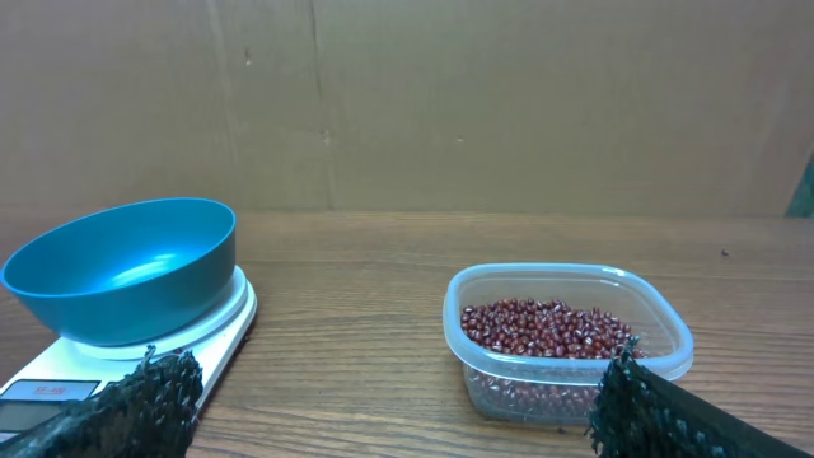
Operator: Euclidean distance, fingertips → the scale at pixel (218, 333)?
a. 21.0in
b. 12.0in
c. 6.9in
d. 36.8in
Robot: b
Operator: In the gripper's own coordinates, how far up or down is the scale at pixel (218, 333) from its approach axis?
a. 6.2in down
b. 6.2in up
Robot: a
